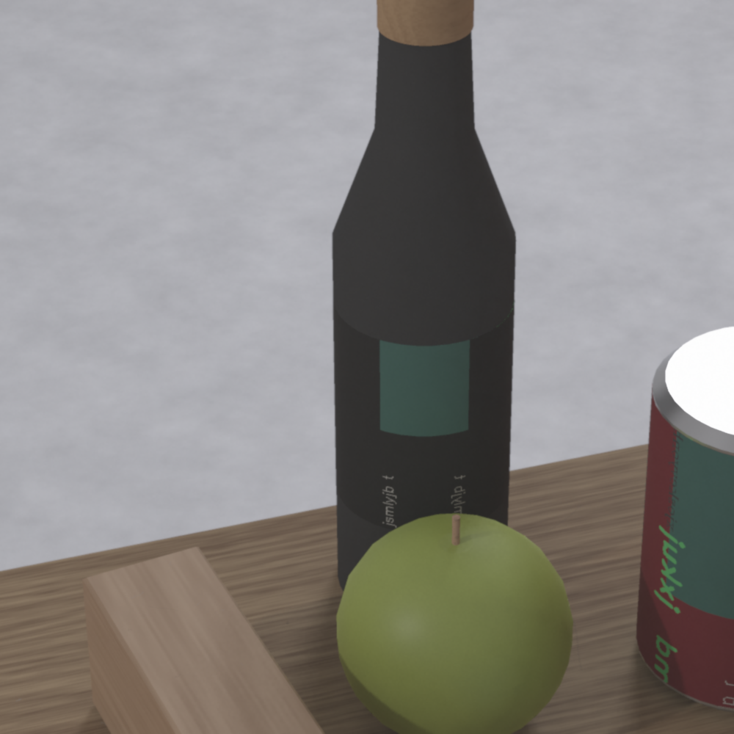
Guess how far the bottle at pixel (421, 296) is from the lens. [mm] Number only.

807

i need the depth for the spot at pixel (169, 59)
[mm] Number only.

2837

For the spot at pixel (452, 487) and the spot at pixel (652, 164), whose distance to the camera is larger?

spot at pixel (652, 164)

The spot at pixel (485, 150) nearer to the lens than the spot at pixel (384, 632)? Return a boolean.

False

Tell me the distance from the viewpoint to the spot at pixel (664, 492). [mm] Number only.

812

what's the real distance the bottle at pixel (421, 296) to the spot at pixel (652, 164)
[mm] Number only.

1851

